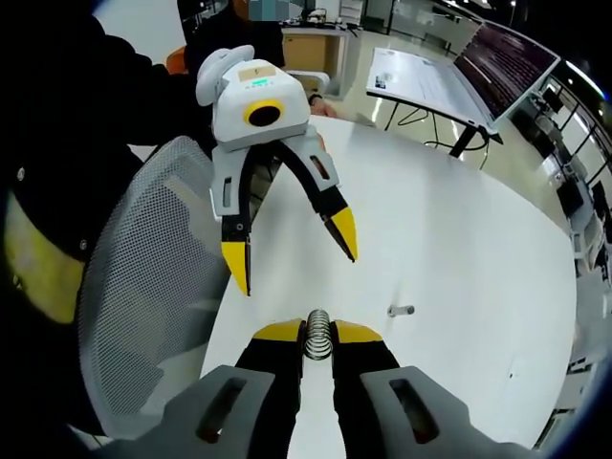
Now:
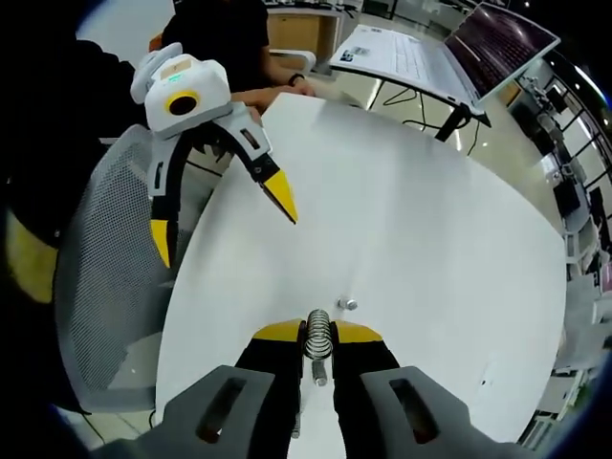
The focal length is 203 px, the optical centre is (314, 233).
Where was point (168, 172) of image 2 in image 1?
[240, 189]
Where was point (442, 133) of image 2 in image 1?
[455, 150]
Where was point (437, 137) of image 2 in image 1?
[451, 154]
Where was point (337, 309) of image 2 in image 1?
[388, 315]
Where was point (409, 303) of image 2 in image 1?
[448, 307]
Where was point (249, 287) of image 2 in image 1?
[304, 303]
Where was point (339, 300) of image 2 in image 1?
[391, 307]
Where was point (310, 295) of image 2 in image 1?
[364, 306]
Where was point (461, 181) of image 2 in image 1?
[479, 194]
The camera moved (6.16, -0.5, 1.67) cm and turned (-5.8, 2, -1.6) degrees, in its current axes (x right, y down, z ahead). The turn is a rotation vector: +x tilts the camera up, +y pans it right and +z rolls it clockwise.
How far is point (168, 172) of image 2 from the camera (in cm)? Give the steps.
Same point in image 1: (240, 189)
Lens distortion: too large to triangulate
Estimated depth ≈ 14.4 cm
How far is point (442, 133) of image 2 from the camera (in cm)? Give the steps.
Same point in image 1: (455, 150)
Lens distortion: too large to triangulate
Estimated depth ≈ 45.8 cm
